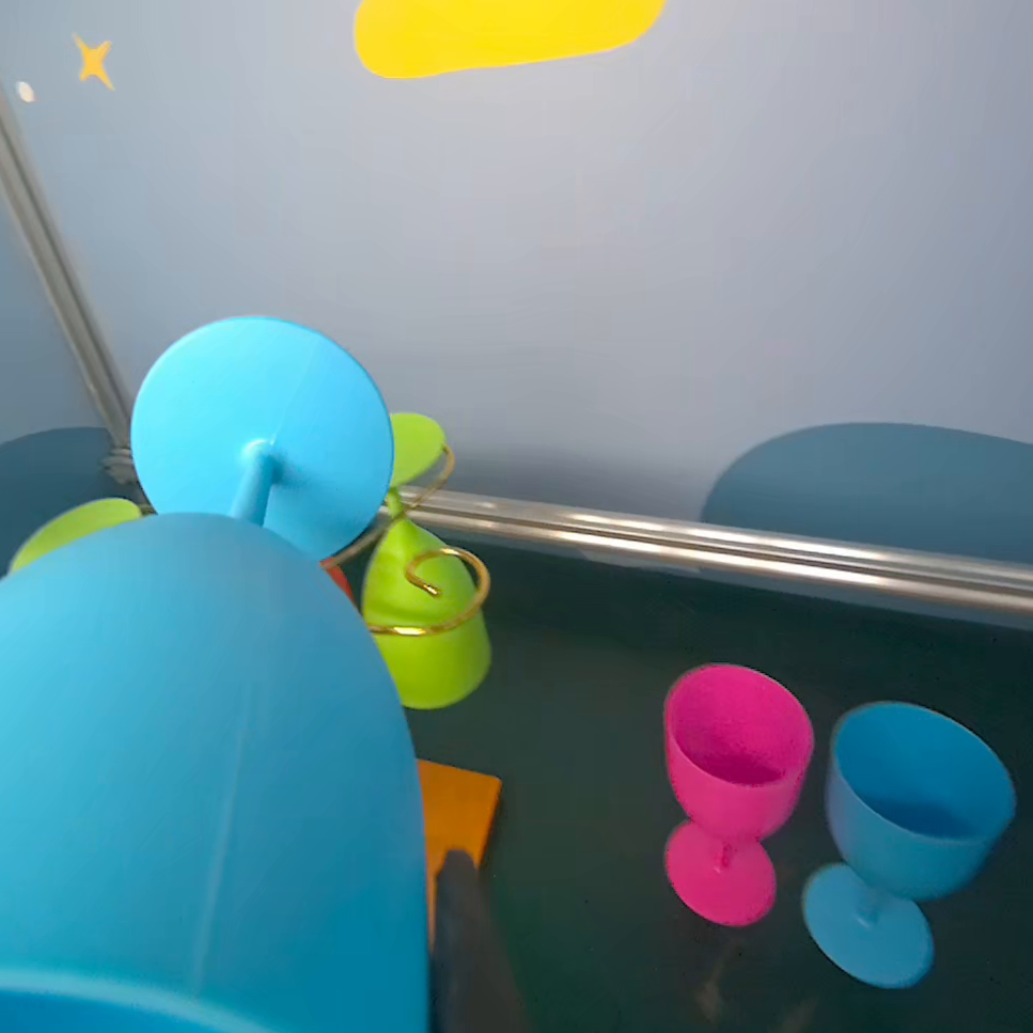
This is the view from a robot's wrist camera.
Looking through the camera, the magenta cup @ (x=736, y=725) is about 492 mm away.
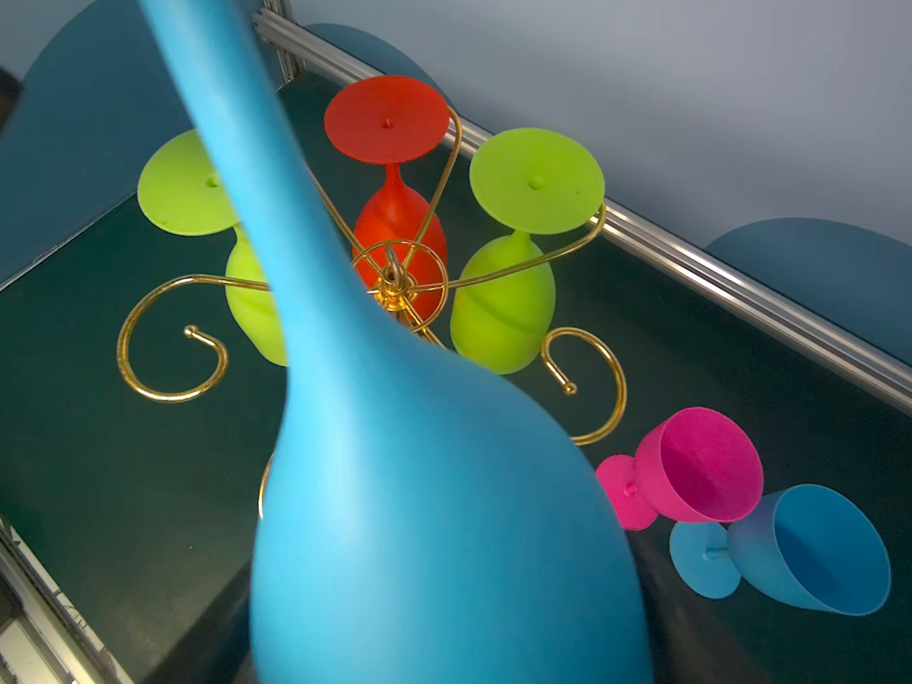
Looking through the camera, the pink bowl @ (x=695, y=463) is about 413 mm away.
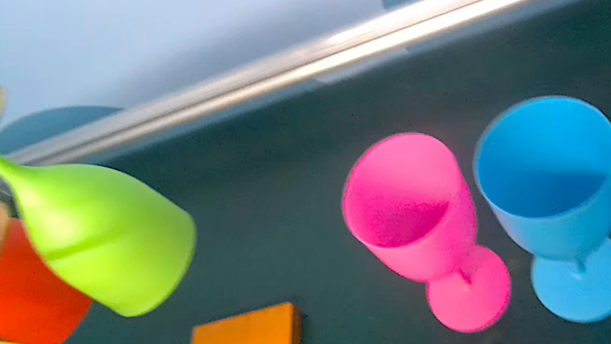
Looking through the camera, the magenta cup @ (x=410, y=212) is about 428 mm away.
